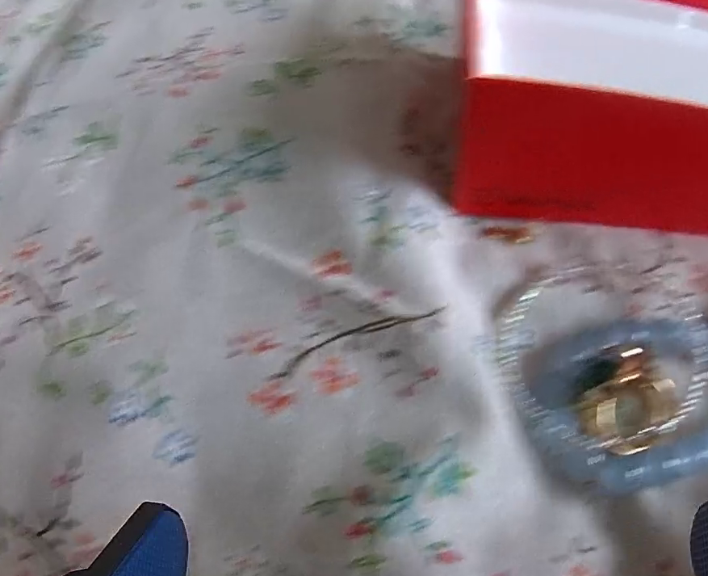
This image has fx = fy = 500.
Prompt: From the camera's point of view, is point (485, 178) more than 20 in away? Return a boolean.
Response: false

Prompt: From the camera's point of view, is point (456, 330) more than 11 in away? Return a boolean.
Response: false

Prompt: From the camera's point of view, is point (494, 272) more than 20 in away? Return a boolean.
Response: false

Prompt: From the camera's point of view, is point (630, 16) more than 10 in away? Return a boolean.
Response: false

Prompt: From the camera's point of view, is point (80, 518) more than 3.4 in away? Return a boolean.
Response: true

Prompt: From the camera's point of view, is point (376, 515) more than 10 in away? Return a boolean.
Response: false

